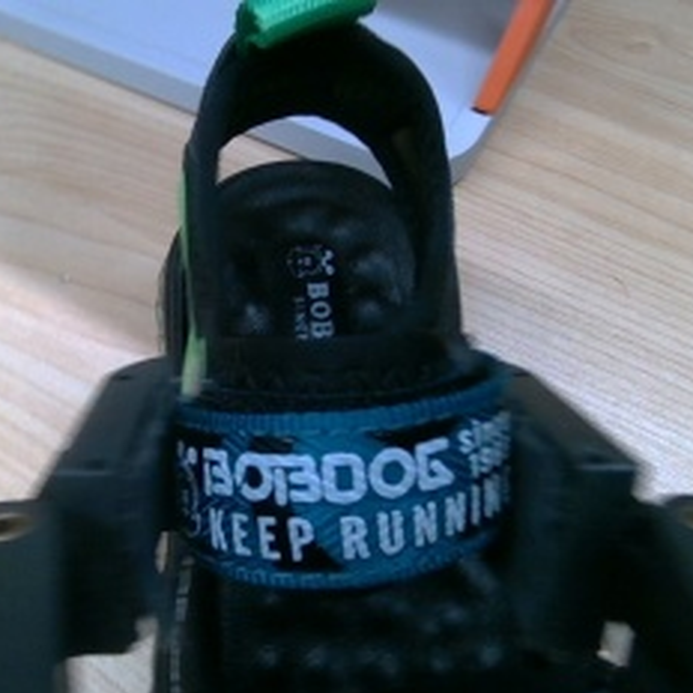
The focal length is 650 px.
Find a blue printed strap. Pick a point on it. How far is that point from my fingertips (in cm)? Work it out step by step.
Where the fingertips would meet: at (310, 396), depth ≈ 11.2 cm
Blue printed strap: at (342, 500), depth ≈ 7.3 cm
Ahead = object depth - fingertip depth = 7.3 - 11.2 = -3.9 cm
Right of the fingertips ≈ 0.1 cm
Down from the fingertips ≈ 1.0 cm
Distance = sqrt(ahead^2 + right^2 + down^2) = sqrt((-3.9)^2 + 0.1^2 + 1.0^2) = 4.0 cm
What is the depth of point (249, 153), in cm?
21.0
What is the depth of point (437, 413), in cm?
7.6
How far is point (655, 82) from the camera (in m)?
0.221
